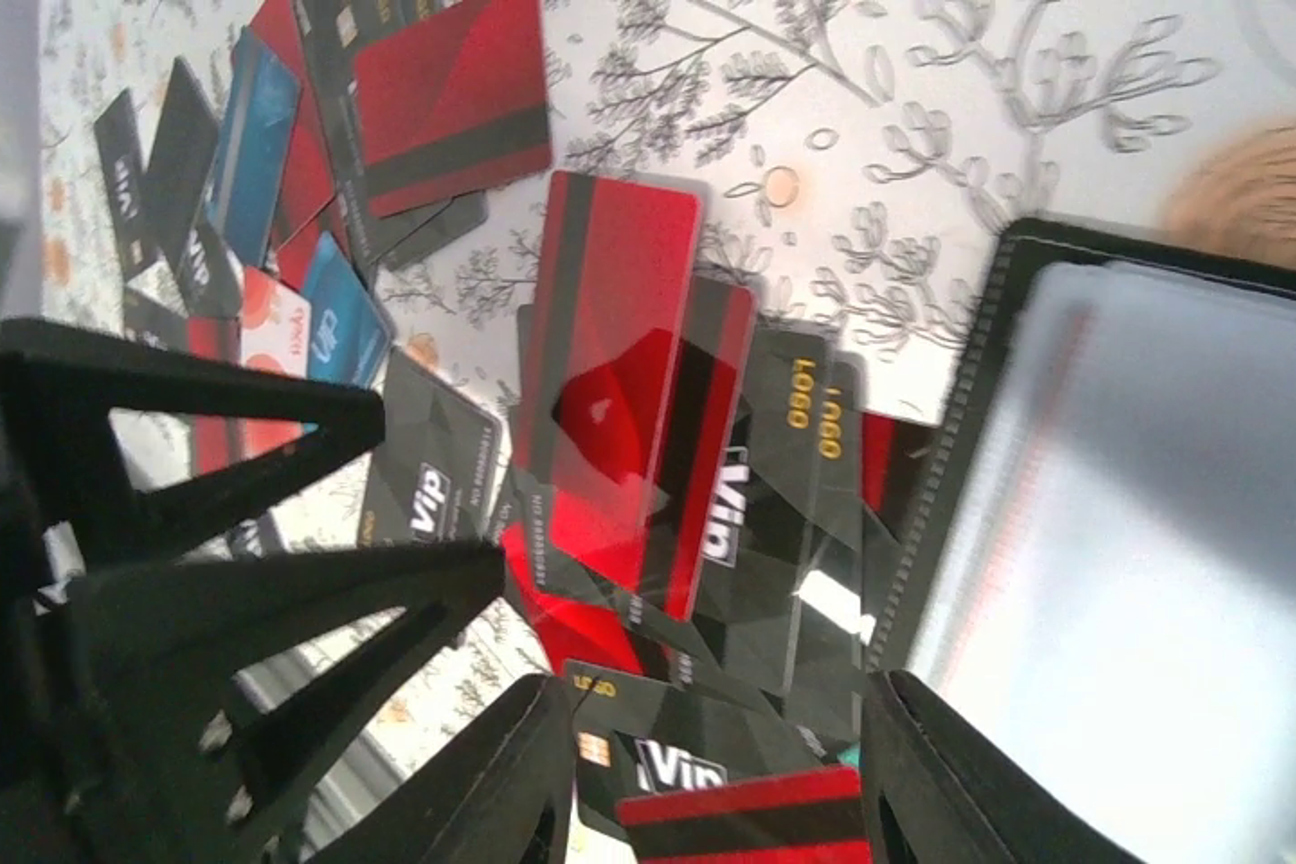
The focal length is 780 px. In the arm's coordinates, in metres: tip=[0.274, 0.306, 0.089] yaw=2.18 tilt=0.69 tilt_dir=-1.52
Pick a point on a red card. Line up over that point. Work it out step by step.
Red card: at (450, 76)
Where the gripper would land: (936, 581)
Error right in the image ≈ -0.152 m
Error up in the image ≈ 0.129 m
Image right, in the arm's axes = (cos(yaw), sin(yaw)) = (cos(2.18), sin(2.18)) = (-0.572, 0.820)
Image up, in the arm's axes = (-sin(yaw), cos(yaw)) = (-0.820, -0.572)
Move = error right · image right + error up · image up = -0.152 · (-0.572, 0.820) + 0.129 · (-0.820, -0.572) = (-0.019, -0.198) m
Goal = tip + move = (0.274, 0.306) + (-0.019, -0.198) = (0.255, 0.108) m
Distance to move = √((-0.019)² + (-0.198)²) = 0.199 m
Lined up before the move (within 0.02 m)? 0.199 ≥ 0.02, so no
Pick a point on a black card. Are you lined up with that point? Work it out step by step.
Black card: at (767, 476)
Where the gripper would land: (936, 581)
Error right in the image ≈ -0.042 m
Error up in the image ≈ 0.016 m
Image right, in the arm's axes = (cos(yaw), sin(yaw)) = (cos(2.18), sin(2.18)) = (-0.572, 0.820)
Image up, in the arm's axes = (-sin(yaw), cos(yaw)) = (-0.820, -0.572)
Move = error right · image right + error up · image up = -0.042 · (-0.572, 0.820) + 0.016 · (-0.820, -0.572) = (0.011, -0.044) m
Goal = tip + move = (0.274, 0.306) + (0.011, -0.044) = (0.285, 0.262) m
Distance to move = √(0.011² + (-0.044)²) = 0.045 m
Lined up (within 0.02 m)? 0.045 ≥ 0.02, so no
